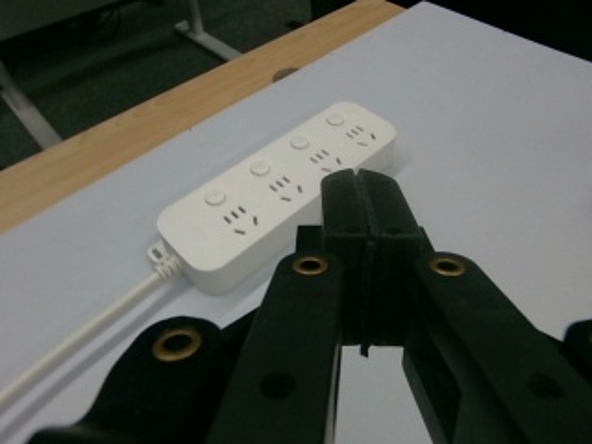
(1) I'd like the distance from the camera to the strip at (278,189).
A: 0.519 m
B: 0.299 m
C: 0.903 m
D: 1.569 m
Solution: B
(2) I'd like the distance from the camera to pixel (350,158).
A: 0.316 m
B: 0.201 m
Solution: A
(3) I'd like the distance from the camera to pixel (24,304).
A: 0.178 m
B: 0.285 m
Solution: B
